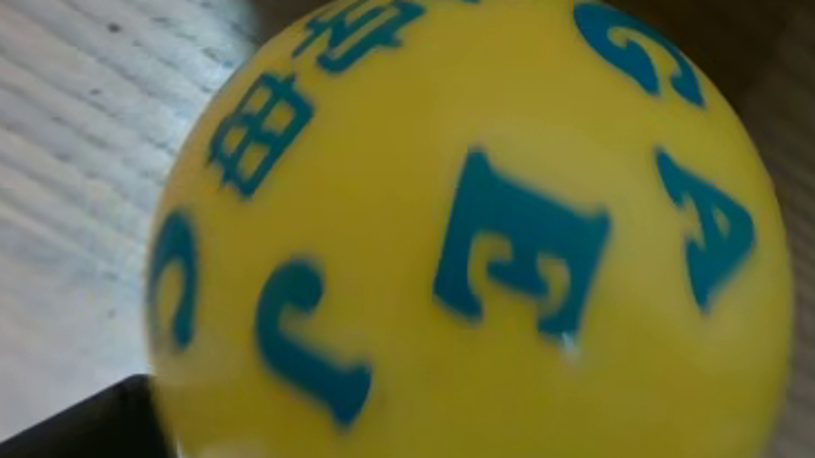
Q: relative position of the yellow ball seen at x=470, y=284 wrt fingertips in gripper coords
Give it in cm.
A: 0.2cm left, 4.2cm up, 2.9cm back.
